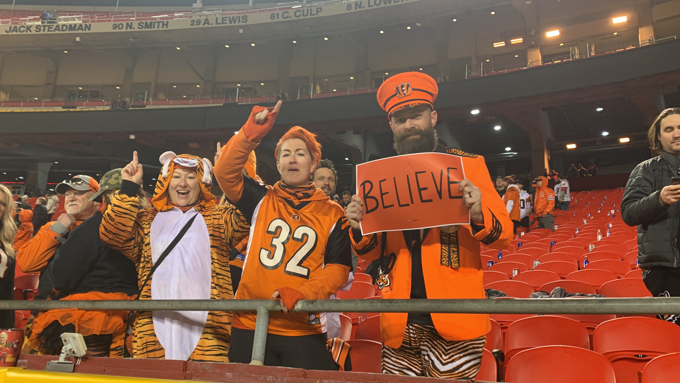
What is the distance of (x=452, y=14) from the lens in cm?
1541

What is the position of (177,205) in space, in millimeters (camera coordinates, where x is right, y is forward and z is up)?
(-909, 2428, -79)

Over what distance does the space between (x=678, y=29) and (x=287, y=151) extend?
1625cm

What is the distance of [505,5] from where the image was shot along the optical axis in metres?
15.6

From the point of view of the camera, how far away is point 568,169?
17656 millimetres

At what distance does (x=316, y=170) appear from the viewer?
2797 millimetres

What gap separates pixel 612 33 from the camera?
1448 centimetres

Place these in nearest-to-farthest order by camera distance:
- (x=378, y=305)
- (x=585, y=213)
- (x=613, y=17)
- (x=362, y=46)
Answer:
(x=378, y=305) < (x=585, y=213) < (x=613, y=17) < (x=362, y=46)

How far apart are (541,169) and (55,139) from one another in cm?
1594

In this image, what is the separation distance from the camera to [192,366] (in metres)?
1.55

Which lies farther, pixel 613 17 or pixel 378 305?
pixel 613 17

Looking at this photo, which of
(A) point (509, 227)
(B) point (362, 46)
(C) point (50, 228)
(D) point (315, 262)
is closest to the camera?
(A) point (509, 227)

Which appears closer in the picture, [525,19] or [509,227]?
[509,227]

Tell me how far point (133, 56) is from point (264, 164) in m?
8.44

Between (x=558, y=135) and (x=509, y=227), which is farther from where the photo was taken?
(x=558, y=135)

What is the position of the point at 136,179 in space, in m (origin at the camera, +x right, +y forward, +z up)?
(-1.11, 2.38, 0.06)

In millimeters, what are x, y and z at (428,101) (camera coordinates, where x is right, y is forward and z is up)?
(383, 1875, 386)

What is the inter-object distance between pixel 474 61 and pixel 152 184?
13530 mm

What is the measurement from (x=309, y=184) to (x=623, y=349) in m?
1.90

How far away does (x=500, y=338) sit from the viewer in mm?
2648

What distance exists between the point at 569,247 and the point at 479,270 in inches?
173

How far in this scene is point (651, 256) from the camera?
198 cm

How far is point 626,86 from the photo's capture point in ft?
34.6
